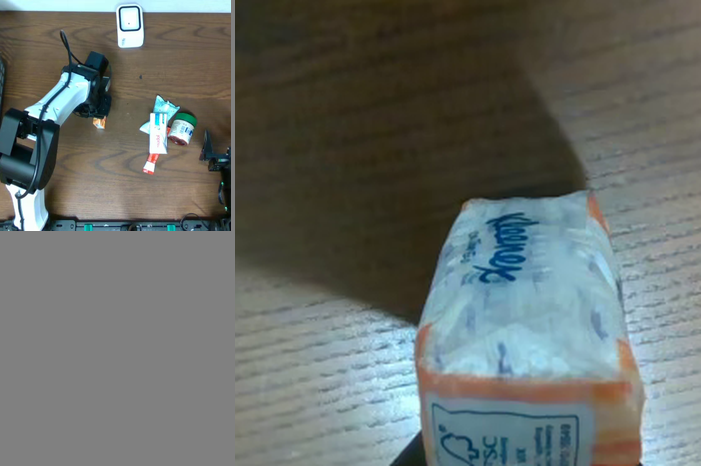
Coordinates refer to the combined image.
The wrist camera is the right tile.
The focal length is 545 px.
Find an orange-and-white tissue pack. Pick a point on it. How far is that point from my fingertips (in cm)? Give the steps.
Where the fingertips would meet: at (504, 450), depth ≈ 9.5 cm
Orange-and-white tissue pack: at (531, 350), depth ≈ 6.5 cm
Forward = object depth - fingertip depth = 6.5 - 9.5 = -3.0 cm
Right of the fingertips ≈ 0.4 cm
Down from the fingertips ≈ -2.3 cm
Total distance = √(forward² + right² + down²) = √((-3.0)² + 0.4² + (-2.3)²) = 3.8 cm
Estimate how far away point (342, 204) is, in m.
0.10
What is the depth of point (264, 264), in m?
0.10
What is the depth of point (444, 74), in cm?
9.3
